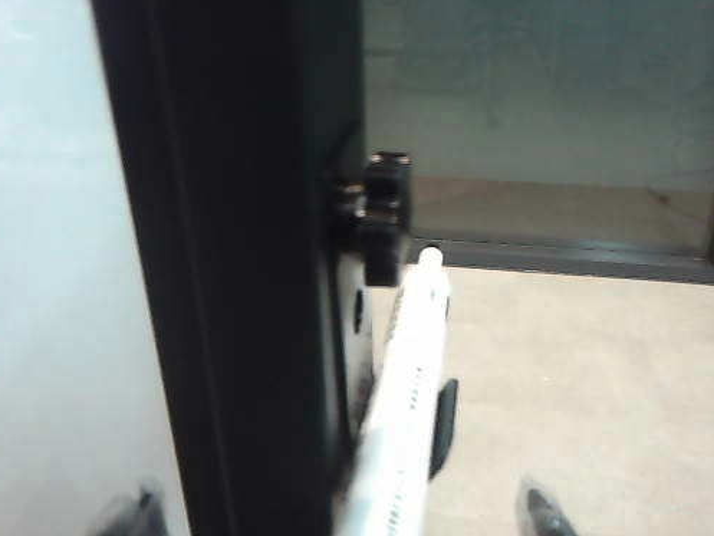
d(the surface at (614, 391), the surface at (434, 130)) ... 0.86 m
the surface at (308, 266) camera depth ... 0.10 m
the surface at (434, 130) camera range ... 1.86 m
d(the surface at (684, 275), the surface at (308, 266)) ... 2.04 m
